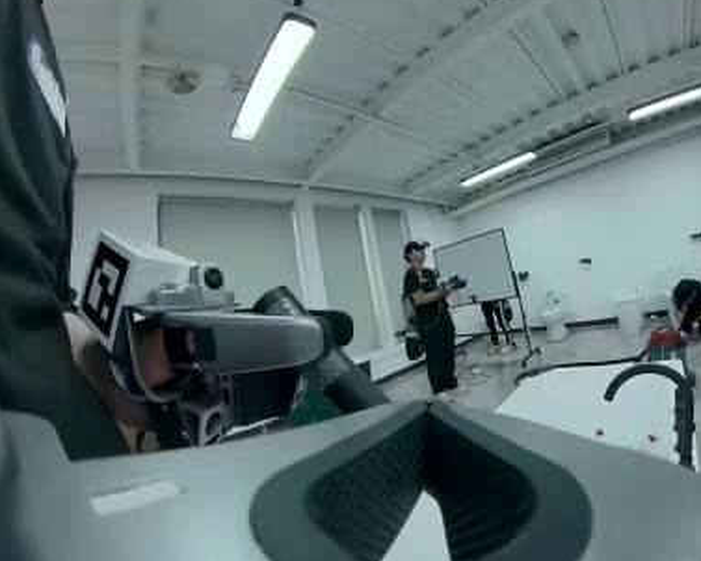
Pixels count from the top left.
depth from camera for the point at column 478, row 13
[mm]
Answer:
1342
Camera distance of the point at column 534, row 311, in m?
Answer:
4.217
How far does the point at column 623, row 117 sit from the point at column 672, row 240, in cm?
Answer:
193.0
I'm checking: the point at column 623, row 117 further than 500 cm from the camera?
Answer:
Nope
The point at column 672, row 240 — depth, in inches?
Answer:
87.5
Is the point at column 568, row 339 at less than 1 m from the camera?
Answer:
Nope
